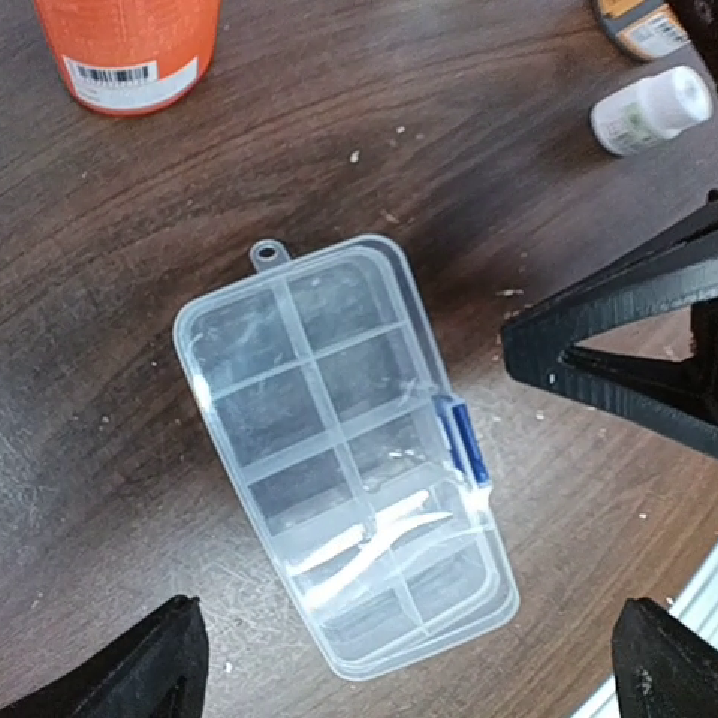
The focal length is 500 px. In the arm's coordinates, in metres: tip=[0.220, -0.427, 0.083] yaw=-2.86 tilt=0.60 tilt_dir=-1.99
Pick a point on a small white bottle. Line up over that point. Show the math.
Small white bottle: at (654, 108)
Where the gripper would land: (326, 540)
Offset right in the image: about 0.123 m
Offset up in the image: about 0.165 m
Image right, in the arm's axes = (cos(yaw), sin(yaw)) = (cos(-2.86), sin(-2.86)) = (-0.961, -0.278)
Image up, in the arm's axes = (-sin(yaw), cos(yaw)) = (0.278, -0.961)
Move = offset right * image right + offset up * image up = 0.123 * (-0.961, -0.278) + 0.165 * (0.278, -0.961) = (-0.072, -0.193) m
Goal = tip + move = (0.220, -0.427) + (-0.072, -0.193) = (0.148, -0.620) m
Length of the move = sqrt((-0.072)^2 + (-0.193)^2) = 0.206 m
Lined up before the move (within 0.02 m)? 0.206 >= 0.02, so no
